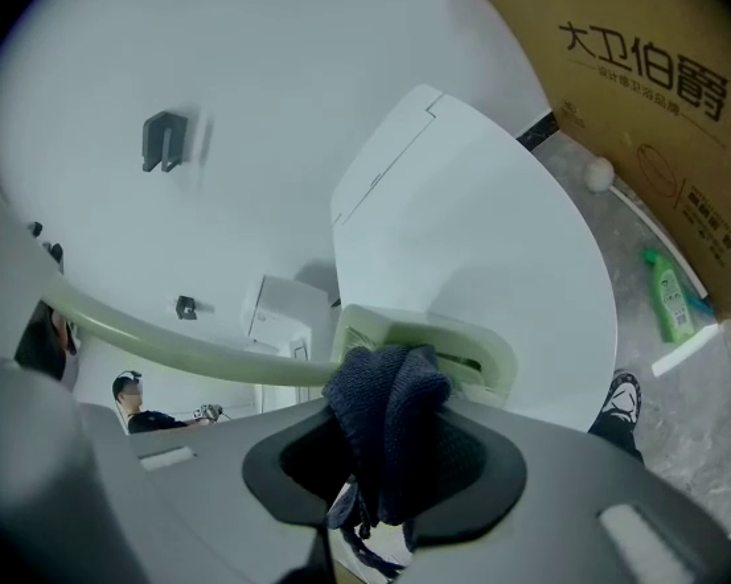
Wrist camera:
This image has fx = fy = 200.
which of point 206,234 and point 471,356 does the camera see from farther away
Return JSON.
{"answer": "point 206,234"}
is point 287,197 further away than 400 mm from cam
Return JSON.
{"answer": true}
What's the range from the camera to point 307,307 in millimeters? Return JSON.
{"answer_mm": 869}
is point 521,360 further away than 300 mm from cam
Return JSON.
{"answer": false}
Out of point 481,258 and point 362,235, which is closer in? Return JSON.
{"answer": "point 481,258"}
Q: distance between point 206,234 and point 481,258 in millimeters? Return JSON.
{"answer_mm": 1066}
